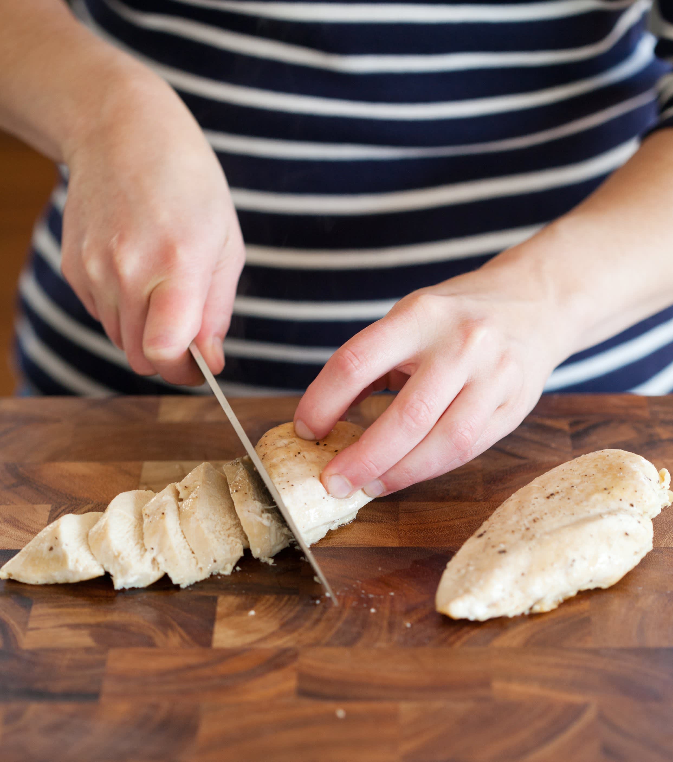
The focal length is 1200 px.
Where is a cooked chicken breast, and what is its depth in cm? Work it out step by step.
Position in the image: (305, 477)
Opposite edges: (288, 423), (331, 529)
Span in pixels = sqrt((331 - 288)**2 + (529 - 423)**2) = 114 px
True span ~ 6.3 cm
Depth = focal length * true span / span in pixels = 1200 * 6.3 / 114 = 66.3 cm
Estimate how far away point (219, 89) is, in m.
0.792
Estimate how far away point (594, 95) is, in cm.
79.9
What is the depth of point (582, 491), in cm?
65.7
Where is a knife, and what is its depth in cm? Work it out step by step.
Position in the image: (260, 467)
Opposite edges: (191, 344), (337, 604)
Span in pixels = sqrt((337 - 191)**2 + (604 - 344)**2) = 298 px
True span ~ 16.3 cm
Depth = focal length * true span / span in pixels = 1200 * 16.3 / 298 = 65.6 cm
